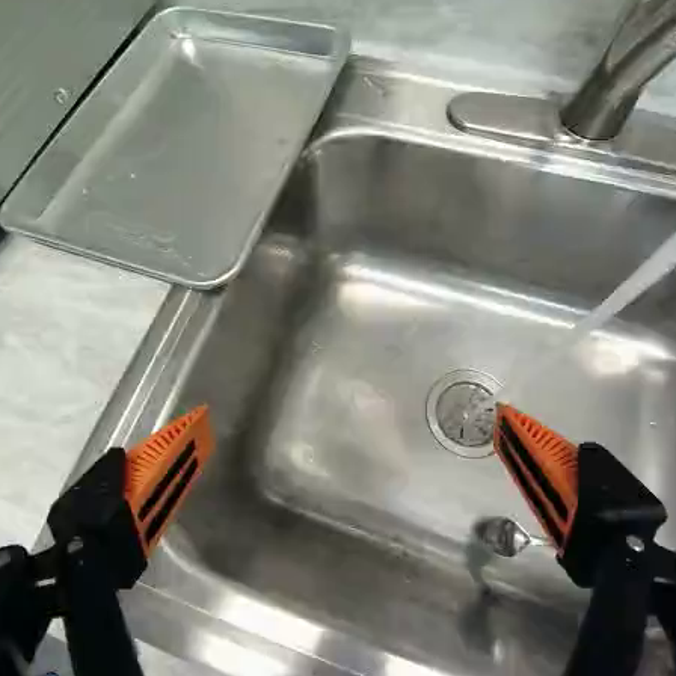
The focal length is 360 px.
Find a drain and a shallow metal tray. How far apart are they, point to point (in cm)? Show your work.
Drain: at (465, 414), depth ≈ 47.3 cm
Shallow metal tray: at (178, 144), depth ≈ 36.1 cm
Gap across the image ≈ 44.1 cm
Depth gap = 47.3 − 36.1 = 11.2 cm
Straight-line distance = √(gap across the image² + depth gap²) = √(44.1² + 11.2²) = 45.5 cm
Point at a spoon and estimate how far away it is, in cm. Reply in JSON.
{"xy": [503, 537], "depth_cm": 42.0}
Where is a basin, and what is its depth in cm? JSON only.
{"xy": [376, 408], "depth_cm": 47.8}
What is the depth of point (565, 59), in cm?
36.2
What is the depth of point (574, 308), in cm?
47.2
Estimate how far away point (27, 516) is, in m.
0.25
